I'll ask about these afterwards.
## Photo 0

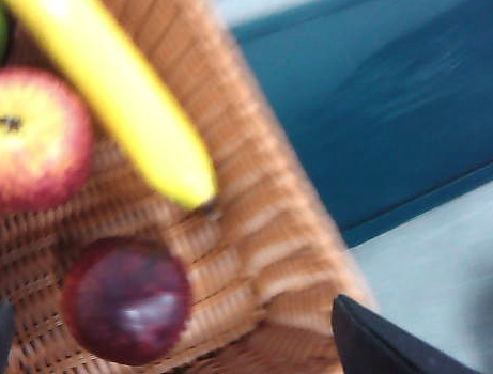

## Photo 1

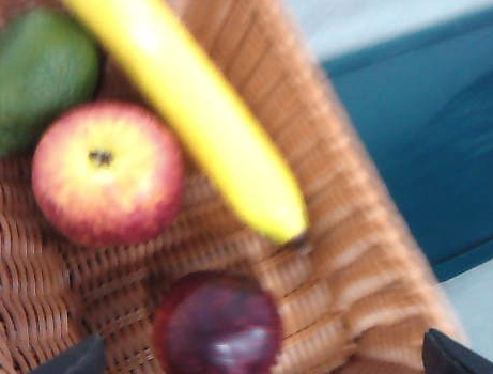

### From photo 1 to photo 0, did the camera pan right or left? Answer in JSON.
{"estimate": "right"}

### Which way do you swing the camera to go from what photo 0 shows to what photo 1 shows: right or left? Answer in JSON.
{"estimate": "left"}

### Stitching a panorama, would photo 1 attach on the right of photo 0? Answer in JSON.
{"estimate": "no"}

